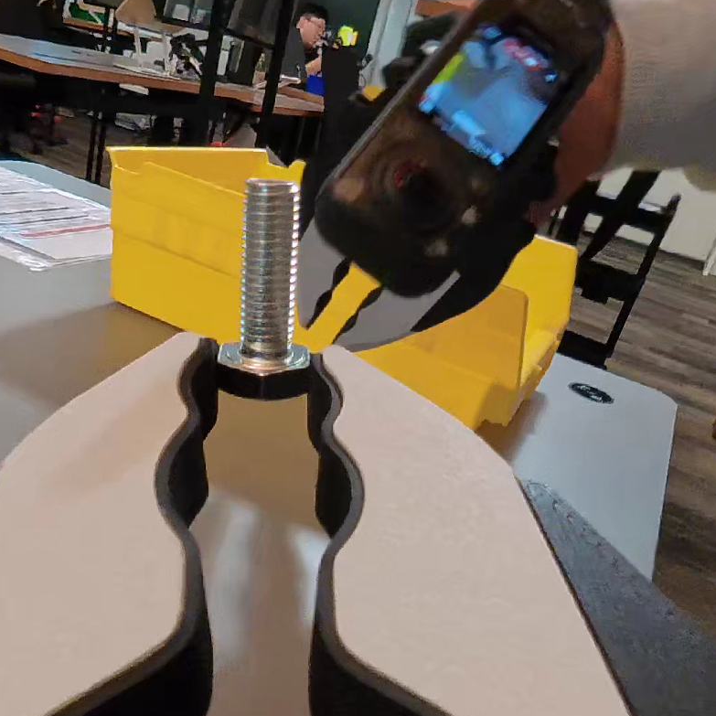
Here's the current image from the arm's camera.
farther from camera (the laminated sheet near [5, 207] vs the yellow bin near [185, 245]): The laminated sheet.
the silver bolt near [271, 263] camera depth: 12.3 cm.
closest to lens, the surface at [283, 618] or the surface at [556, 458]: The surface at [283, 618].
